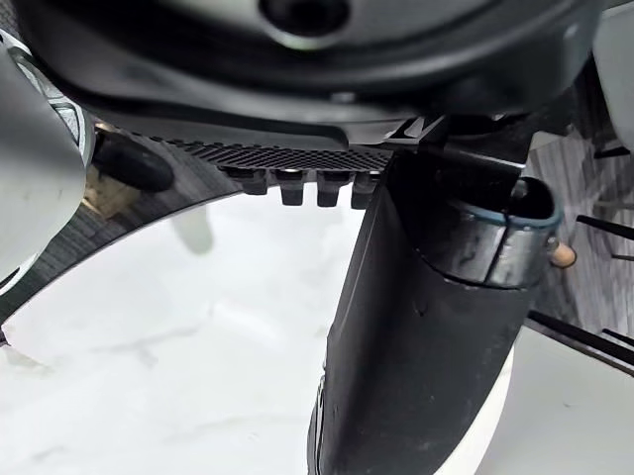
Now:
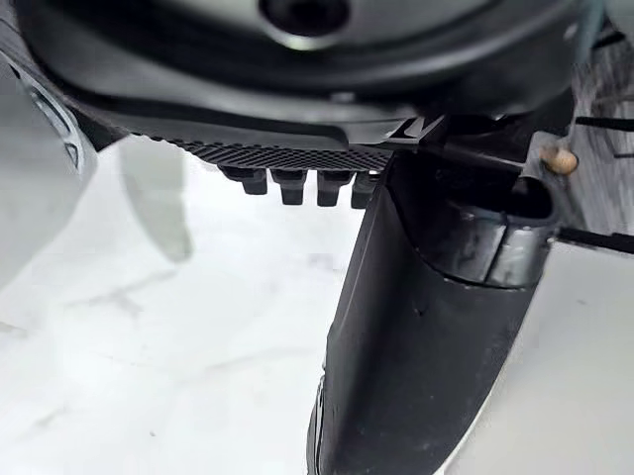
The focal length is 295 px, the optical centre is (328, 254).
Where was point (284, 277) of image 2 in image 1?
[293, 349]
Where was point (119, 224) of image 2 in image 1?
[162, 286]
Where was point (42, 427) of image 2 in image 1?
[38, 462]
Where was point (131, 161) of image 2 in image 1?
[188, 236]
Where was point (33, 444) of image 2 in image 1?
out of view
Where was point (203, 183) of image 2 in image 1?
[243, 260]
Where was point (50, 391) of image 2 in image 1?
[55, 430]
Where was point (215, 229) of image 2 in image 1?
[242, 299]
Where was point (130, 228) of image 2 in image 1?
[170, 291]
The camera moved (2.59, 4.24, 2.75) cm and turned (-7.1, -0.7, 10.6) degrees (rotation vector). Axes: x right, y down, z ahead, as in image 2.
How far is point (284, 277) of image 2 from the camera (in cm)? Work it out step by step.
Same point in image 1: (293, 349)
Lens distortion: small
Corrected for the turn = (293, 349) rotated by (7.1, 0.7, -10.6) degrees = (312, 314)
Parallax in y = 314 - 277 = 37 px
Pixels from centre = 314 - 254 = 60 px
Depth = (focal length × move down - pixels from centre × move ahead) / parallax = (295 × 4.24 - 60 × 2.75) / 37 = (1250.8 - 165) / 37 = 1085.8 / 37 = 29.3 cm
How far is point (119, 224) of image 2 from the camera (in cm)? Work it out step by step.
Same point in image 1: (162, 286)
Lens distortion: small
Corrected for the turn = (162, 286) rotated by (7.1, 0.7, -10.6) degrees = (174, 278)
Parallax in x = 174 - 119 = 55 px
Pixels from centre = 174 - 328 = -154 px
Depth = (focal length × move right - pixels from centre × move ahead) / parallax = (295 × 2.59 - (-154) × 2.75) / 55 = (764.05 - (-423.5)) / 55 = 1187.55 / 55 = 21.6 cm
